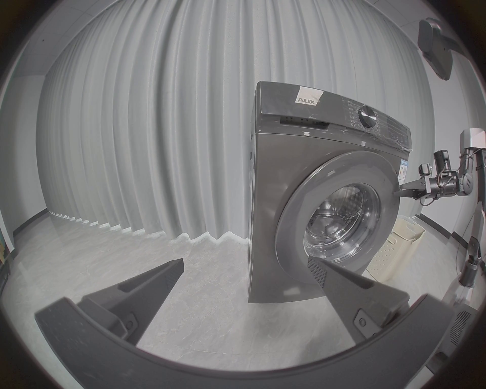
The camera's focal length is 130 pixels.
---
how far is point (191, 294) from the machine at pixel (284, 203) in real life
around 26.0 inches

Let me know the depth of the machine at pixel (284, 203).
around 12.9 inches

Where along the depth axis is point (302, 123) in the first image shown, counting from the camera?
around 10.2 inches

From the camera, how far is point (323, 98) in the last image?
around 9.1 inches

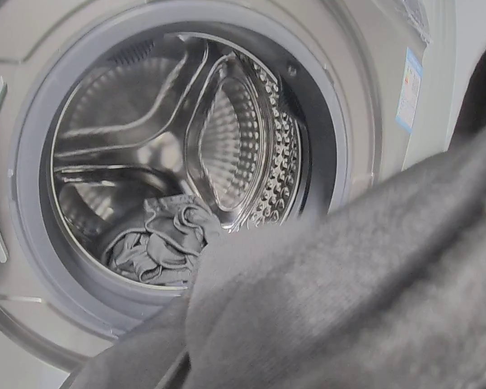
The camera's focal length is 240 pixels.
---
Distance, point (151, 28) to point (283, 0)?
around 4.7 inches

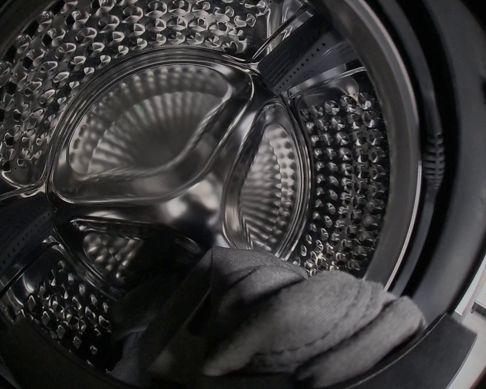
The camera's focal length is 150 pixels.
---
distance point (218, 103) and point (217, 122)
around 1.4 inches

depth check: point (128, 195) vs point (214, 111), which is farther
point (214, 111)

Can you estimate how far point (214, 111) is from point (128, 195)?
around 6.7 inches

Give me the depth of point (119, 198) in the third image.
around 6.4 inches

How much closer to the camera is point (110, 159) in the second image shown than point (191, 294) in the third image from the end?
6.7 inches

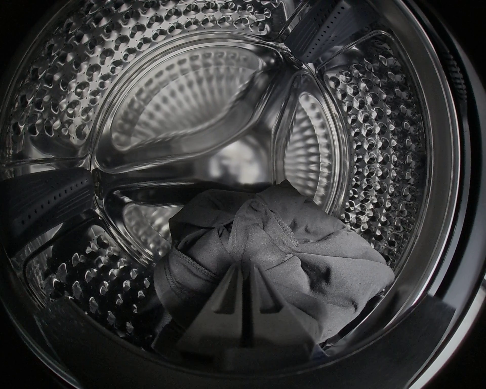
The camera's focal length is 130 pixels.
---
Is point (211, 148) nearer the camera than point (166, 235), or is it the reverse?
point (211, 148)

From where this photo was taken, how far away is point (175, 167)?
around 6.4 inches

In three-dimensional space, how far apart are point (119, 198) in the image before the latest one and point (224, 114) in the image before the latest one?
around 7.6 inches

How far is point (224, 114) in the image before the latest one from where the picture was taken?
around 8.4 inches

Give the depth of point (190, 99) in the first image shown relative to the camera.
around 26.3 inches

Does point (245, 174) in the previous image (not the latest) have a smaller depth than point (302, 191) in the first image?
yep

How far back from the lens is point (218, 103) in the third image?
around 8.4 inches

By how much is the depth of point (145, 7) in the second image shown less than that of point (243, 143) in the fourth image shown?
2.1 inches

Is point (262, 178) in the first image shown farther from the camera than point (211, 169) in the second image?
nope

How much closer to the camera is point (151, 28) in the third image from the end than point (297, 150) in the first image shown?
5.9 inches

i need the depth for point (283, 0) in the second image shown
around 6.6 inches

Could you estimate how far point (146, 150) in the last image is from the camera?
around 6.1 inches

